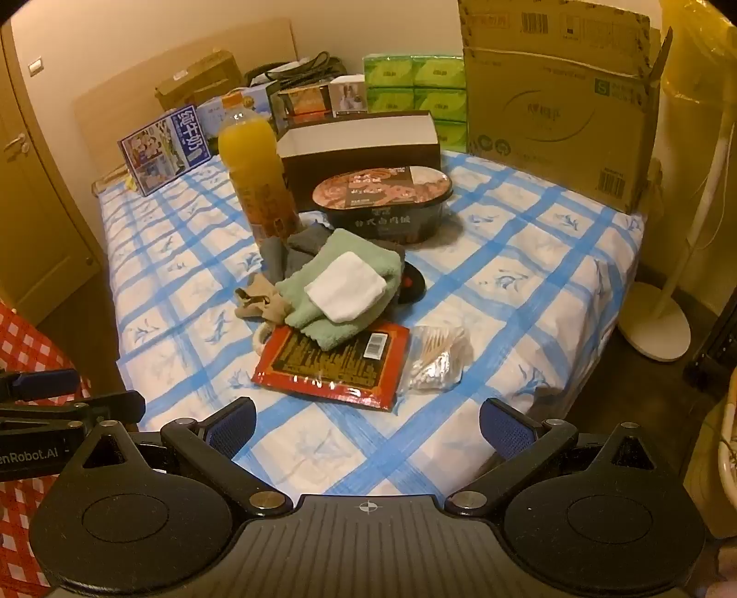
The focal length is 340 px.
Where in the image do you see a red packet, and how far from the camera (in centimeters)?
(332, 364), 36.7 centimeters

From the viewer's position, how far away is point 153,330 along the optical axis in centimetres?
46.7

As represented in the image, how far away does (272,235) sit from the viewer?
0.53 m

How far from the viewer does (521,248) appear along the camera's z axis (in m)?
0.48

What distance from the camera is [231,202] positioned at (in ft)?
2.39

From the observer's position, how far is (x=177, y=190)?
876 millimetres

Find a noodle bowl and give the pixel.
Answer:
[383,203]

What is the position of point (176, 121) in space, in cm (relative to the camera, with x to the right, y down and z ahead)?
(-62.7, -64.8, 86.8)

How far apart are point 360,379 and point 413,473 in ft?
0.36

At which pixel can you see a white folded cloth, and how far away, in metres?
[346,286], 0.382 metres

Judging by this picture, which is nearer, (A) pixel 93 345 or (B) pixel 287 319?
(B) pixel 287 319

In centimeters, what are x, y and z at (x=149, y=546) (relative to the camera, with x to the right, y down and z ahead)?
(-3.5, 3.6, 3.7)

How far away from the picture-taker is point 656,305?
82.3cm

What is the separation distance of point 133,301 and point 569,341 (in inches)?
27.54

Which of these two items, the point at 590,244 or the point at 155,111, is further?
the point at 155,111

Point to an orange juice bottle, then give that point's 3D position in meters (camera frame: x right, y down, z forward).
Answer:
[258,184], at (-0.162, -0.199, 0.468)

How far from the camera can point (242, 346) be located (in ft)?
1.39

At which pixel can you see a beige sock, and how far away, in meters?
[252, 301], 0.436 meters

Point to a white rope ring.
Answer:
(260, 338)

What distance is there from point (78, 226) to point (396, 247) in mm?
1918

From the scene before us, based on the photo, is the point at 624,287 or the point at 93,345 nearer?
the point at 624,287

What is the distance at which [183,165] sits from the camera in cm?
96.7

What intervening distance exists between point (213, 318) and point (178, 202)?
0.56m
